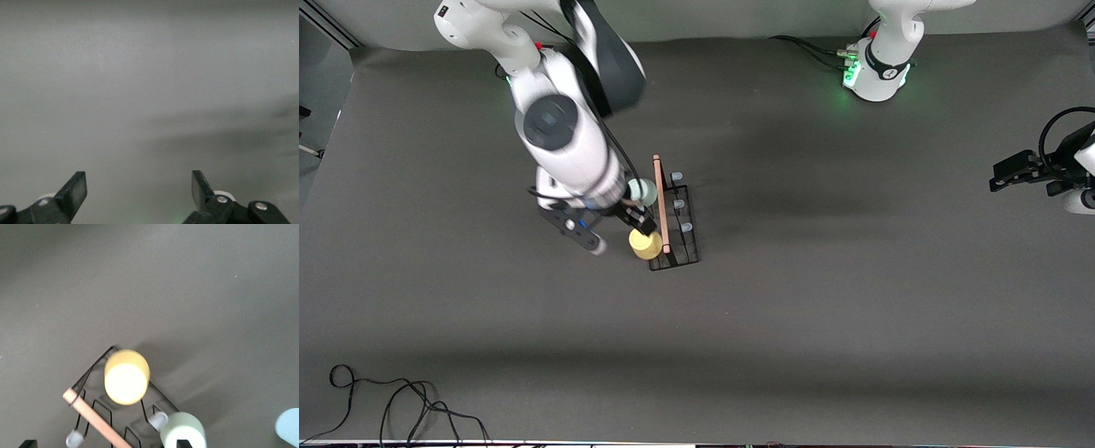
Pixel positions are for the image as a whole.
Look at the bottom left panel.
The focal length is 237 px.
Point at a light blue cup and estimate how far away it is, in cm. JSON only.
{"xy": [293, 429], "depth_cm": 44.8}
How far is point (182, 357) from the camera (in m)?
0.468
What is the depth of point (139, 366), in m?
0.320
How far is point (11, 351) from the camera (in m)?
0.468
